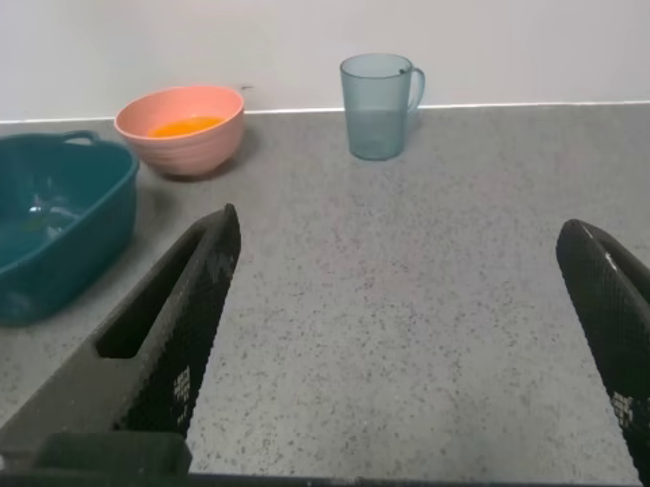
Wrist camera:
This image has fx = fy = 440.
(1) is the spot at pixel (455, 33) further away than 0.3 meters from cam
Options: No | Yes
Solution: Yes
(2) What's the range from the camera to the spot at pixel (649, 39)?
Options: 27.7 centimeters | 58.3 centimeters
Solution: 58.3 centimeters
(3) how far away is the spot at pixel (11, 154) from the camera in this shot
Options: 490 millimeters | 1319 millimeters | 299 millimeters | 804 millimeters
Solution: 490 millimeters
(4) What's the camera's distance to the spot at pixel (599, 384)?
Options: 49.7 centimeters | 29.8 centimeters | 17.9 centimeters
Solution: 29.8 centimeters
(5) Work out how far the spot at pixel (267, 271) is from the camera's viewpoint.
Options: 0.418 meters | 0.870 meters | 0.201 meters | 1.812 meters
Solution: 0.418 meters
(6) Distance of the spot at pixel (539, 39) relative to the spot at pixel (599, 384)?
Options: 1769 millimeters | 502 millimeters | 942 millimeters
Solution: 502 millimeters
